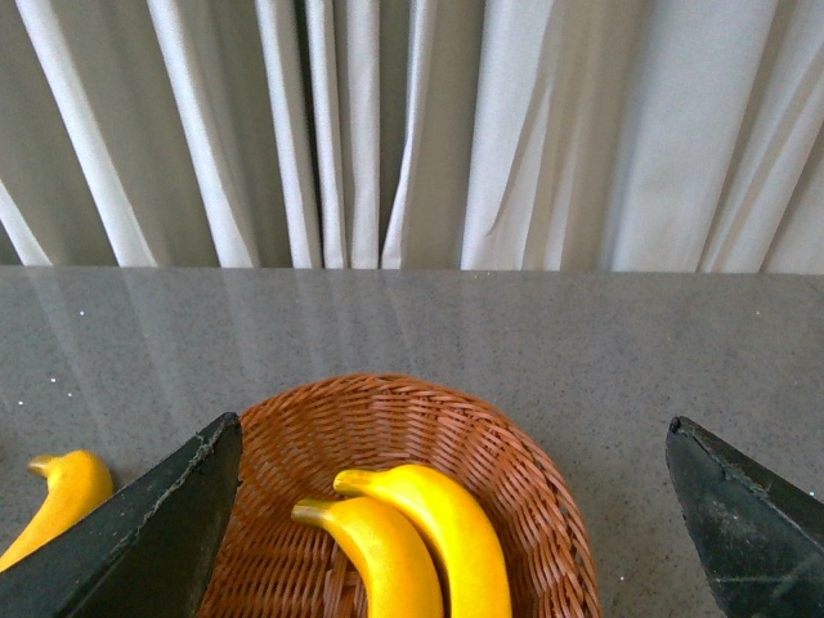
Query: The glossy yellow banana near <453, 524>: how do the jaws need to move on all three axes to get there?
[A] 1.5 centimeters right, 17.2 centimeters down and 11.0 centimeters forward
[B] 1.5 centimeters right, 17.2 centimeters up and 11.0 centimeters forward
Result: [A] 1.5 centimeters right, 17.2 centimeters down and 11.0 centimeters forward
Query: How far should the end effector advance along its axis to be level with the wicker basket near <278, 567>?
[A] 38.0 centimeters
[B] 11.2 centimeters
[C] 20.6 centimeters
Result: [B] 11.2 centimeters
Query: how much left or right till im lined up with the wicker basket near <278, 567>
[A] 8.8 centimeters right
[B] 8.8 centimeters left
Result: [B] 8.8 centimeters left
Query: Determine the vertical component, in the gripper camera image, of the wicker basket near <278, 567>'s offset from the gripper's pointing line.
[A] 21.3 centimeters up
[B] 21.3 centimeters down
Result: [B] 21.3 centimeters down
